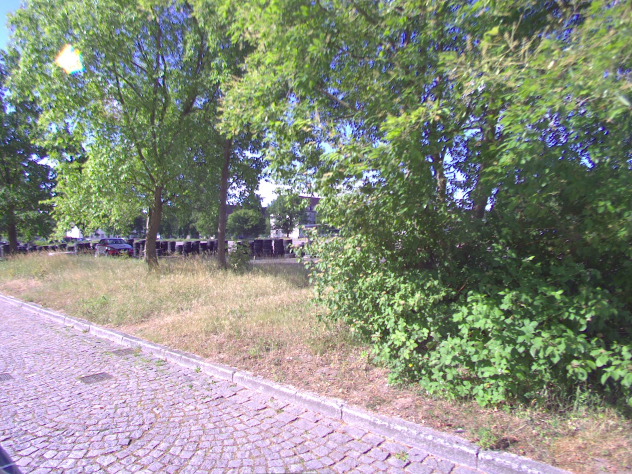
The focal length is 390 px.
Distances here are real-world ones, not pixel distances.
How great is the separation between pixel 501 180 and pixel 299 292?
18.2ft

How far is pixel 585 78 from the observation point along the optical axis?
2.37 meters

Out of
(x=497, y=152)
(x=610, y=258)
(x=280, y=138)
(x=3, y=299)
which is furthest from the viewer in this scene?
(x=3, y=299)

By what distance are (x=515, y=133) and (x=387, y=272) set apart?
2.21 meters

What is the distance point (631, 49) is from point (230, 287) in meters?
8.05

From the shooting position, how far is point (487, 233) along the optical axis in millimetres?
4510

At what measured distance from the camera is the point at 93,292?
878 cm

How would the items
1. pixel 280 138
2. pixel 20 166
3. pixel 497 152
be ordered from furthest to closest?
pixel 20 166, pixel 280 138, pixel 497 152

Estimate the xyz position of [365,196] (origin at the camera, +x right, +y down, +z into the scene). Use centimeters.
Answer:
(58, -46, 469)

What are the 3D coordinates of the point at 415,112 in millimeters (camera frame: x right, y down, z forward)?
(624, -762, 2538)

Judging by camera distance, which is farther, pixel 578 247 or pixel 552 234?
pixel 552 234

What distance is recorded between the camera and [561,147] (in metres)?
2.68

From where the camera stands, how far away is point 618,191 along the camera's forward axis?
2.83 metres

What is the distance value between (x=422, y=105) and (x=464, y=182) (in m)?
5.47

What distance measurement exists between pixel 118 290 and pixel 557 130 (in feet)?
31.0

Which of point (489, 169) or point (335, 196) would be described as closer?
point (489, 169)

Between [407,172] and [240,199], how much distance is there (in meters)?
10.8

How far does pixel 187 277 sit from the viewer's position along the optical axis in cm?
1054

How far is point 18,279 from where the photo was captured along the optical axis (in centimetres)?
1202

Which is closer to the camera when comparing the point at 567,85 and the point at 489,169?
the point at 567,85

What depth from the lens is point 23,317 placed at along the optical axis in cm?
752

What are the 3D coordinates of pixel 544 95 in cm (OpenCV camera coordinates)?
(152, -92, 276)

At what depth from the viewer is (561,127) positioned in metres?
2.71
